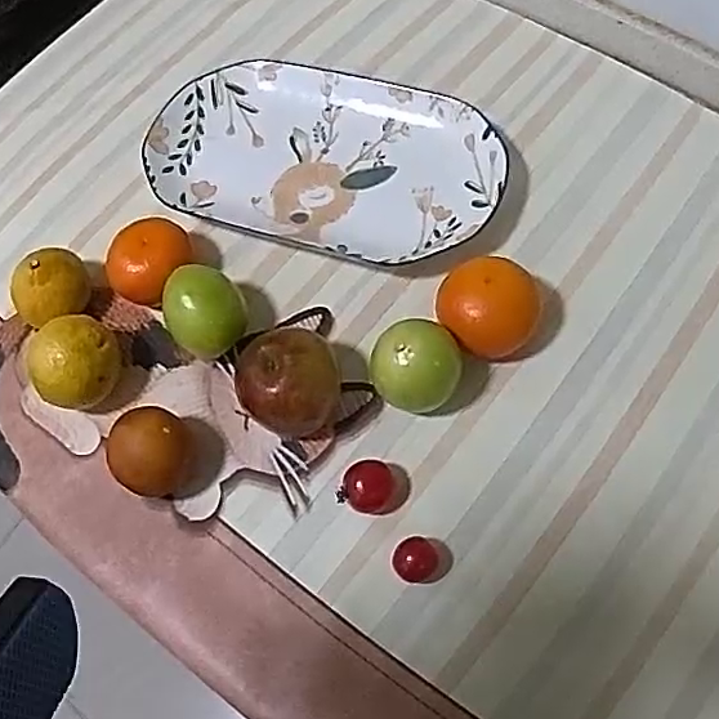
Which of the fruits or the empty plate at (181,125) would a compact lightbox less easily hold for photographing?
The empty plate
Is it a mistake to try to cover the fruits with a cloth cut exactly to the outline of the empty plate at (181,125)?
No
